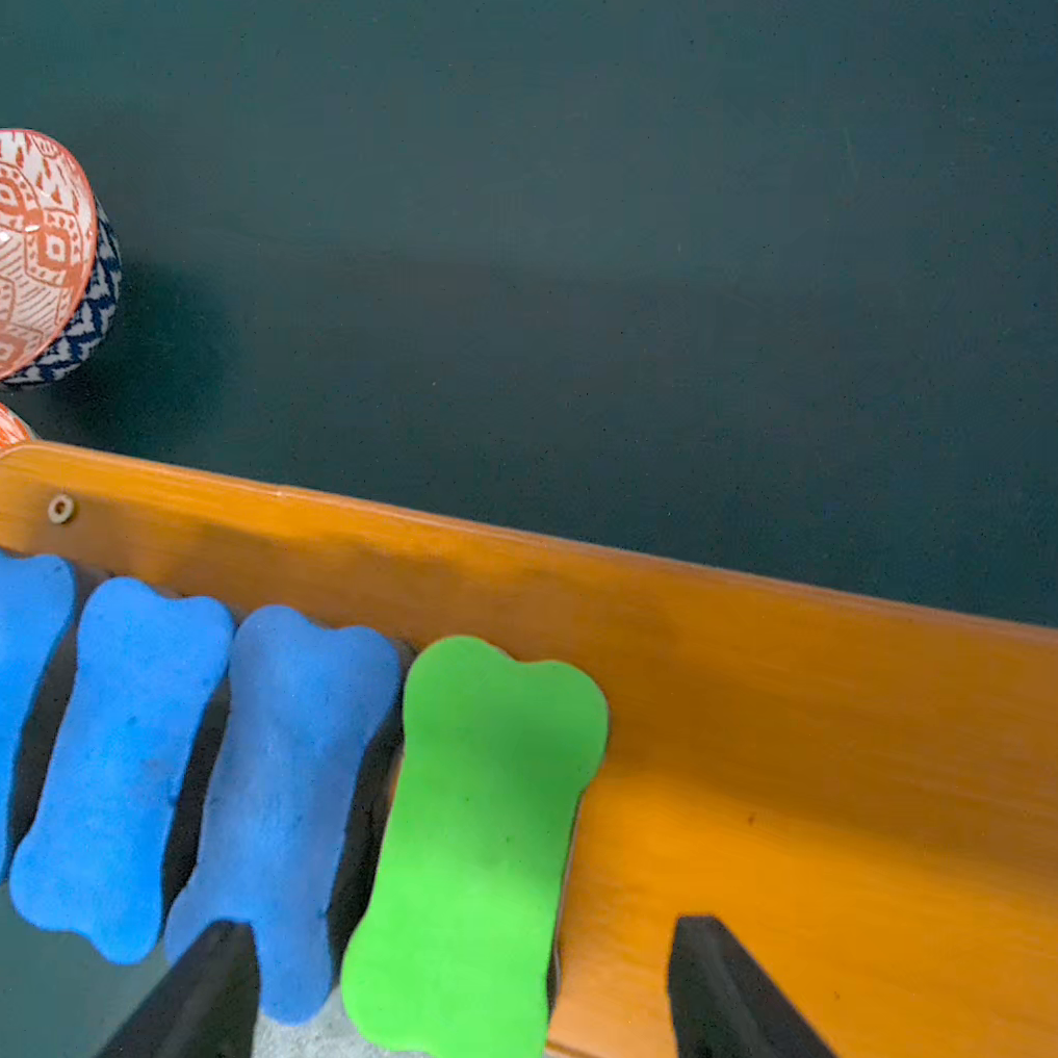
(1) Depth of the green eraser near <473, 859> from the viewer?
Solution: 13.3 centimeters
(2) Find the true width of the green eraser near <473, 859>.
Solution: 3.5 centimeters
